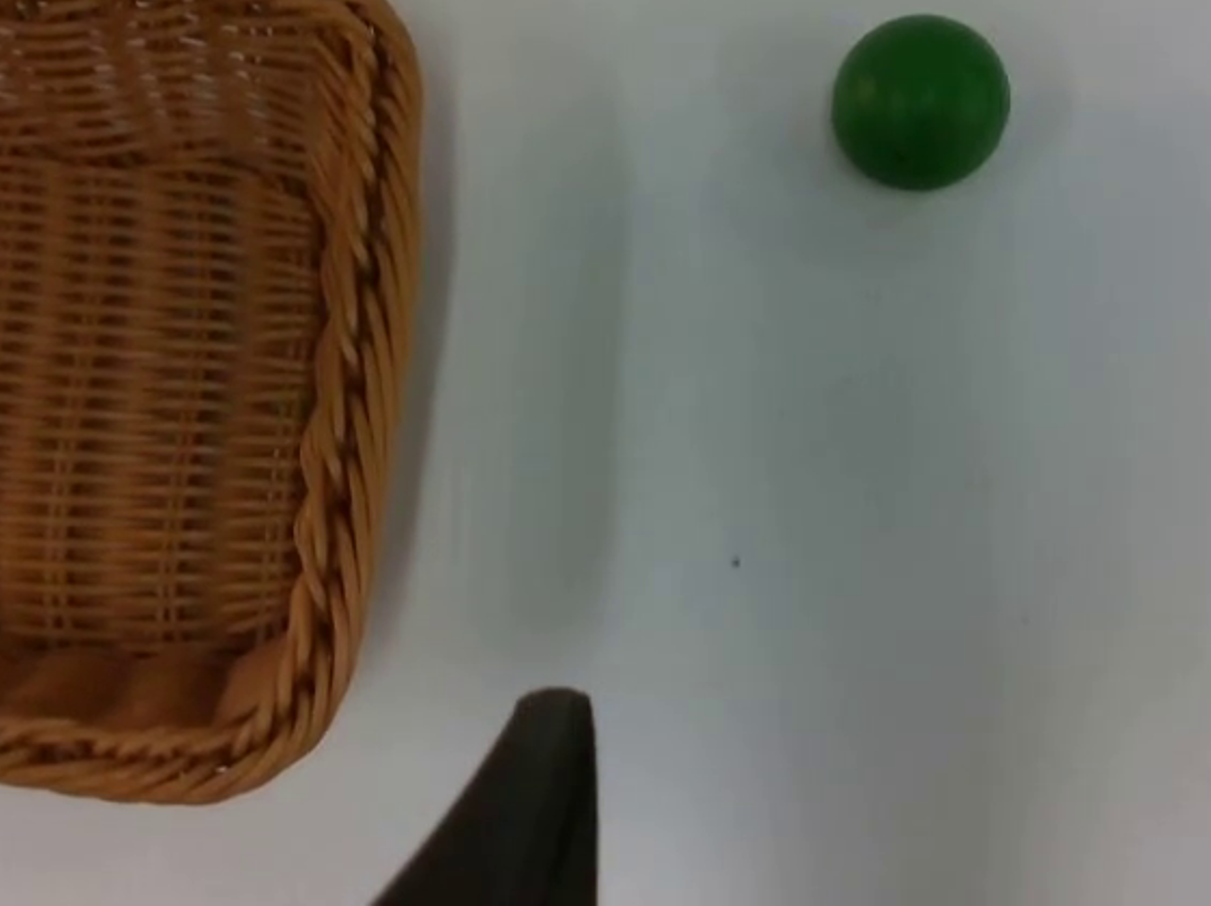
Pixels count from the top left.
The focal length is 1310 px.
how wide would u say the small green ball located at column 920, row 100 is
Give it in cm. Leave out the unit.
4.4

Depth to the small green ball located at column 920, row 100, please. Give it in cm. Leave out the unit.
32.8

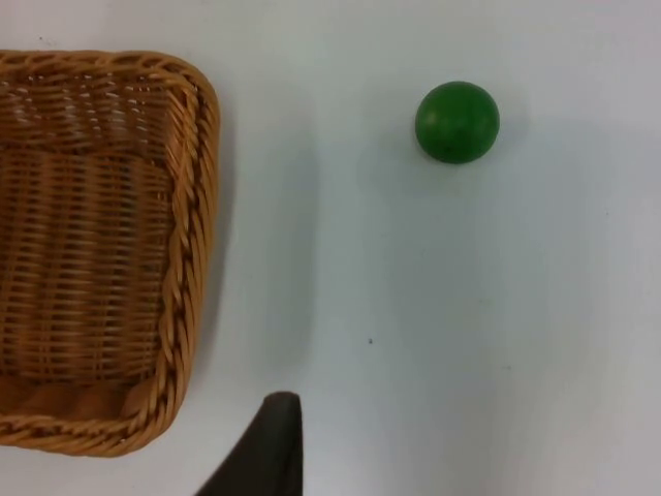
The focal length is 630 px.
how wide would u say the green ball located at column 457, row 123 is
Give it in cm. Leave out the unit.
4.4

Depth to the green ball located at column 457, row 123, please. Give it in cm. Leave out the unit.
33.1

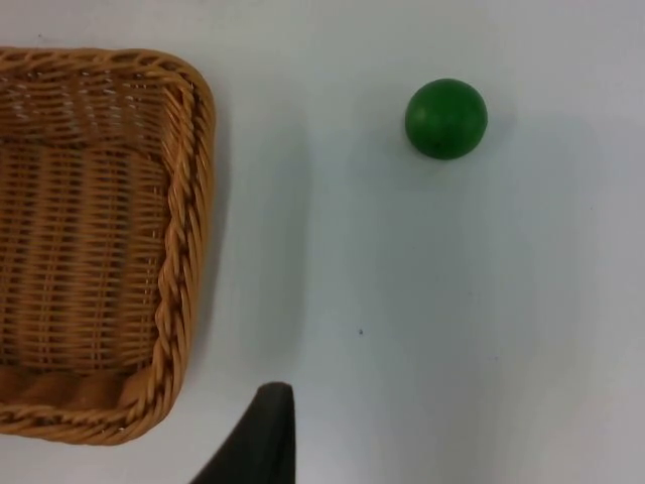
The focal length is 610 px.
Depth to the basket located at column 186, row 252, please. Give it in cm. Leave out the unit.
29.2

